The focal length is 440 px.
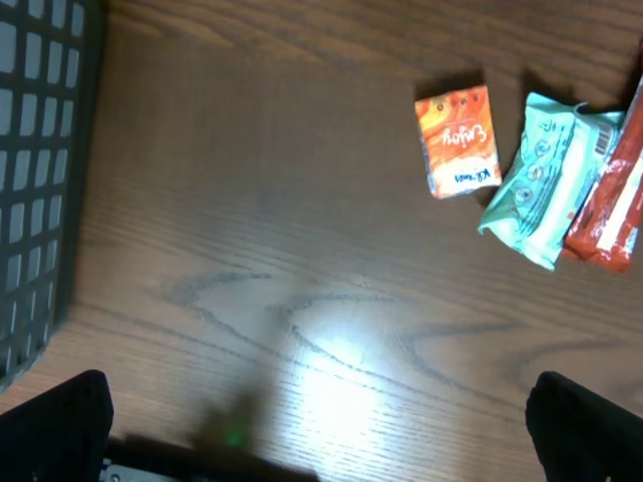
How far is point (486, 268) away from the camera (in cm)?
36.8

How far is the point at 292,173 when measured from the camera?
0.367 m

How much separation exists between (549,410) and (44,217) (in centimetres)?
35.3

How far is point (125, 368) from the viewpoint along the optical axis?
415 mm

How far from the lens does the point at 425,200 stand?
14.25 inches

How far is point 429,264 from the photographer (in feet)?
1.218

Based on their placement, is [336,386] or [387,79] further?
[336,386]

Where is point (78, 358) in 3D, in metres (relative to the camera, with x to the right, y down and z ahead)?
(-0.236, 0.114, 0.418)

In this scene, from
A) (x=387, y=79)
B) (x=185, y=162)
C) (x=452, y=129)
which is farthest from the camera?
(x=185, y=162)

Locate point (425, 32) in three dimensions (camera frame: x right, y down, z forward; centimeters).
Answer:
(8.1, -16.2, 33.7)

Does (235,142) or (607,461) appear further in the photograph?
(235,142)

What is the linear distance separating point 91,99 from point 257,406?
1.021 feet

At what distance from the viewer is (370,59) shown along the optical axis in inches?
13.58

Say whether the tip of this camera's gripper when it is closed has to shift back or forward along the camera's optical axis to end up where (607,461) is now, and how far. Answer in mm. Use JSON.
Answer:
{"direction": "back", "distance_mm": 24}

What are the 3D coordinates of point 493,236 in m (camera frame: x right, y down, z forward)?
(0.143, -0.004, 0.362)

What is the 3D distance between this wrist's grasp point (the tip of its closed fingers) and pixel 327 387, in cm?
32.2

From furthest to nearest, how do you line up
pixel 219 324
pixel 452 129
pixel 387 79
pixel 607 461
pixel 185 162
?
pixel 219 324 > pixel 185 162 > pixel 387 79 > pixel 452 129 > pixel 607 461

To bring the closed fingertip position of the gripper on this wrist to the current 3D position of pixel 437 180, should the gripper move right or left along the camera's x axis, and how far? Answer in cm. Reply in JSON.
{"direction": "right", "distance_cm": 8.9}

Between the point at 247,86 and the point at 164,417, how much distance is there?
32.0 cm

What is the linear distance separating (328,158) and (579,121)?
0.603ft

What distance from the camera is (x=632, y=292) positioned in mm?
361

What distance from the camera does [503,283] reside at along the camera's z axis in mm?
369

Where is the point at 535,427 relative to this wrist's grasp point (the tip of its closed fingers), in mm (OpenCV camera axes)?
(48, 7, -2)

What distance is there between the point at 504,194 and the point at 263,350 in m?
0.245

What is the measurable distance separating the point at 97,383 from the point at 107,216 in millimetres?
335

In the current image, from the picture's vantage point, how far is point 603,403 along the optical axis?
76 mm
